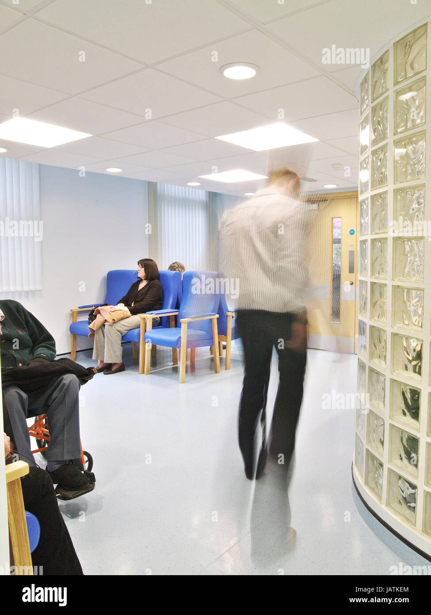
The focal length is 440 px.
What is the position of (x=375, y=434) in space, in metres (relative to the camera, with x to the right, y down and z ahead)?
(0.77, 0.61, 2.13)

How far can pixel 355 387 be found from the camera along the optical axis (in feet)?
14.7

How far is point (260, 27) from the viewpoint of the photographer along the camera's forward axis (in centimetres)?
198

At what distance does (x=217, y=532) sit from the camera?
2043mm

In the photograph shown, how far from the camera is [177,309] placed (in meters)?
5.41

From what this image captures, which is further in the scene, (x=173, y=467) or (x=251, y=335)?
(x=173, y=467)

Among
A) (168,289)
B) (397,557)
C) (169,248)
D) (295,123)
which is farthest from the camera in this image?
(169,248)

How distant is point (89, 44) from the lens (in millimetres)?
2146

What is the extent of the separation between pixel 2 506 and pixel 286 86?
2.60 metres

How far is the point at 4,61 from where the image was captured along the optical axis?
7.68ft

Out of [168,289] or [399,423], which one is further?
[168,289]

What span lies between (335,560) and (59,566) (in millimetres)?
1100

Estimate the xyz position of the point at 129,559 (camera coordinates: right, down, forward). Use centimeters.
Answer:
(-36, 105, 186)

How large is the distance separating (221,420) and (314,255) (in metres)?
2.01

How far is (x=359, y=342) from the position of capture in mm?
2346

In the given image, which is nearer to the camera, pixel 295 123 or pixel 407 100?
pixel 407 100

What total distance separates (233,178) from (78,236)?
2.22 meters

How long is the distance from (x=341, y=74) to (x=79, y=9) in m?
1.39

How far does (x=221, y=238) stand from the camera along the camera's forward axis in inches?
84.2

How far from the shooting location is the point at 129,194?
262 inches

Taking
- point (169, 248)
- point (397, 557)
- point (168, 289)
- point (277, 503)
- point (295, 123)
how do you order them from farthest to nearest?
point (169, 248) > point (168, 289) > point (295, 123) > point (277, 503) > point (397, 557)

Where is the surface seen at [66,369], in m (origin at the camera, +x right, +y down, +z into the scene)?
(-0.80, 0.33, 2.39)

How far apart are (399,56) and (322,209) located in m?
0.76
